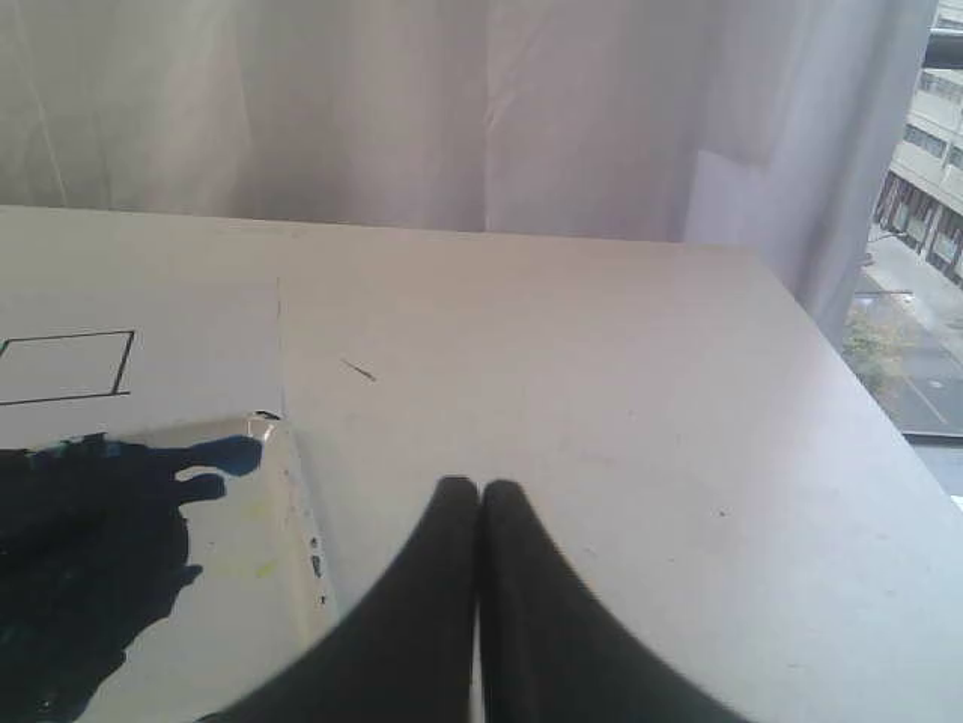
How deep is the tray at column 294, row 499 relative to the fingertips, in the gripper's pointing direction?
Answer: Around 0.233 m to go.
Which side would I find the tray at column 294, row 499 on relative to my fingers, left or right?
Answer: Left, no doubt.
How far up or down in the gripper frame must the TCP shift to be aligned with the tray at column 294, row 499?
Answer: It's 0.147 m down in the gripper's frame.
